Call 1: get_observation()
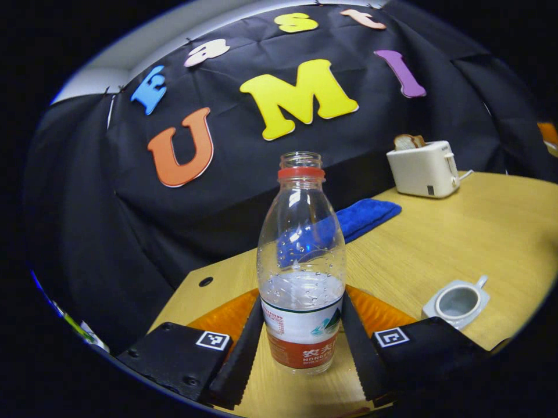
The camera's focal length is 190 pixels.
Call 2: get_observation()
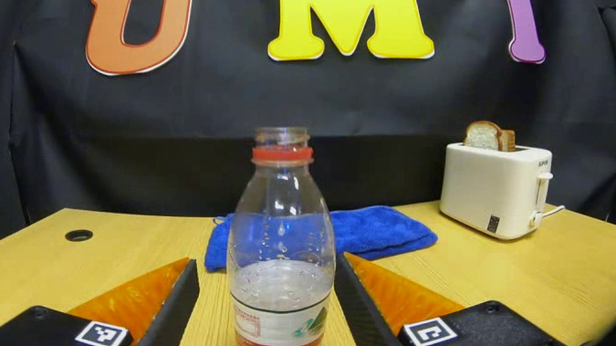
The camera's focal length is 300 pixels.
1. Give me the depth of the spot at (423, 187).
22 in
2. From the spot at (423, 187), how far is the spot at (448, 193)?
3 in
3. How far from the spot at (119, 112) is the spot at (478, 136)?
27 in
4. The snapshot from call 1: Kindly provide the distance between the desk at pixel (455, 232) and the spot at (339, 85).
23 in
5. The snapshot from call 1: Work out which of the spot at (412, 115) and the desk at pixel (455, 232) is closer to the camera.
The desk at pixel (455, 232)
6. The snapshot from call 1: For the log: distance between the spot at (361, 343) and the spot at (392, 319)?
1 in
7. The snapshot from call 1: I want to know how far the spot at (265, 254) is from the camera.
4 in
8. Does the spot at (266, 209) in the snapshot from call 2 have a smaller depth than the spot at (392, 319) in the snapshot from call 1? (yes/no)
No
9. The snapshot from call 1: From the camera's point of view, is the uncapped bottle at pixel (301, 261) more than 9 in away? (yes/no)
No
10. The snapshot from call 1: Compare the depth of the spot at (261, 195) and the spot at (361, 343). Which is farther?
The spot at (261, 195)
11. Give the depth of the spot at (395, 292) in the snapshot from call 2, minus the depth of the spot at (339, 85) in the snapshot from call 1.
-13 in
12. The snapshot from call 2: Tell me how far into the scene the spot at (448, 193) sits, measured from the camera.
20 in
